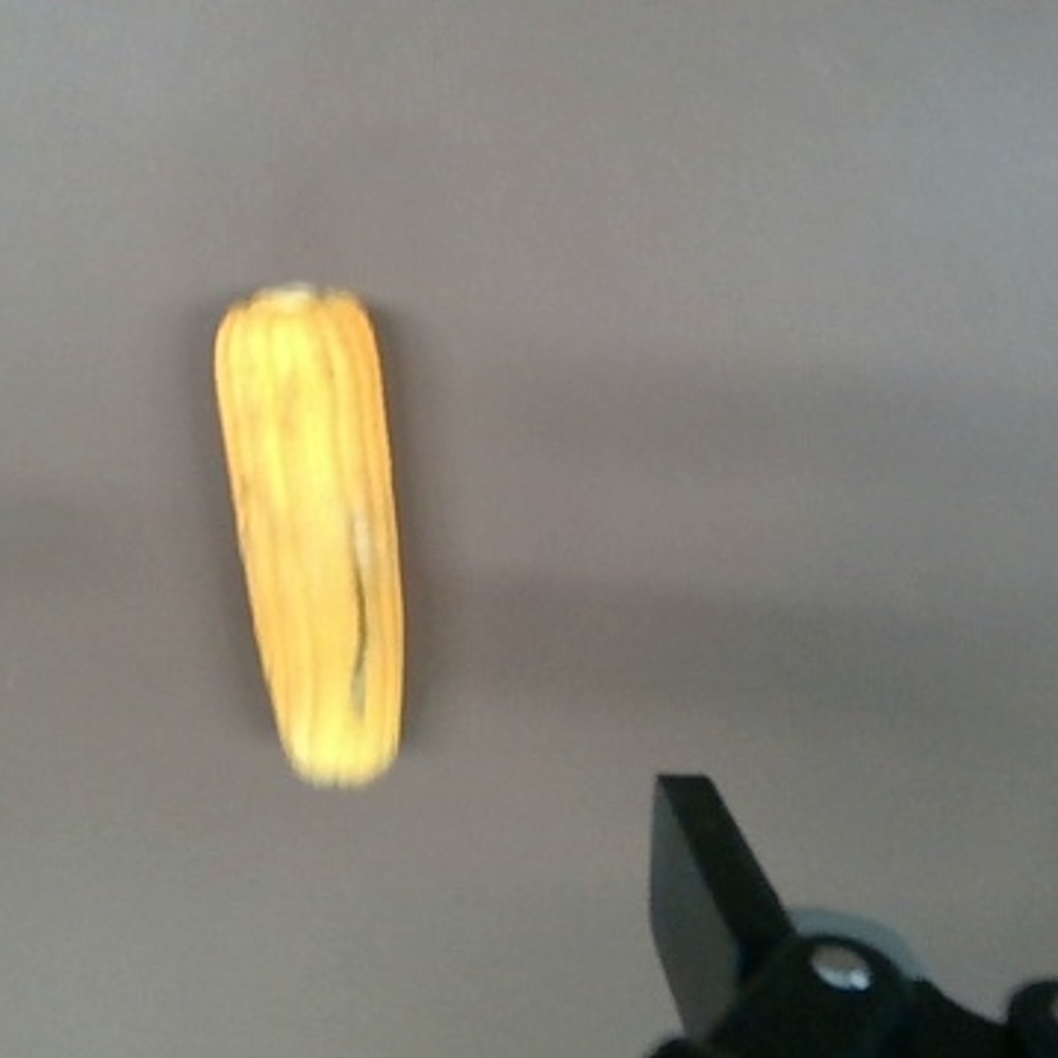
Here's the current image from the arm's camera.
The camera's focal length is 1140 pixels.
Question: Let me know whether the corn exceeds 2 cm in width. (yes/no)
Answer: yes

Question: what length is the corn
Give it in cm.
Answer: About 15.9 cm.

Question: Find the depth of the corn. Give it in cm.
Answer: Roughly 32.3 cm.

